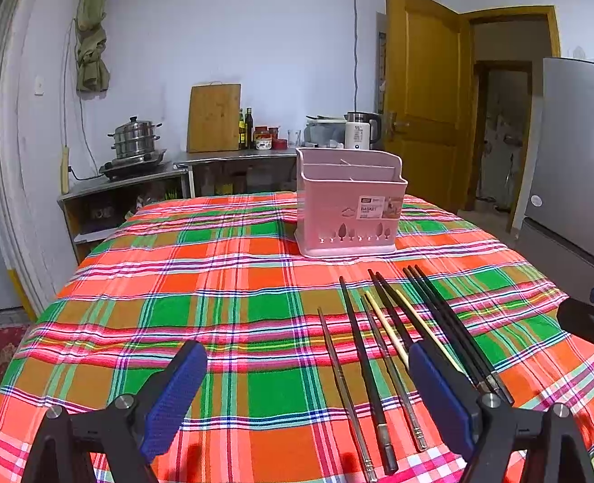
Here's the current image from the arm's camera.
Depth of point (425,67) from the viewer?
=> Approx. 145.4 cm
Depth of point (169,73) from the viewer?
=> Approx. 139.4 cm
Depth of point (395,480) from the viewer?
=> Approx. 11.8 cm
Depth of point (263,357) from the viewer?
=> Approx. 22.2 cm
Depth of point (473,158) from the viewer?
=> Approx. 287.8 cm
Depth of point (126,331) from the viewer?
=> Approx. 23.8 cm
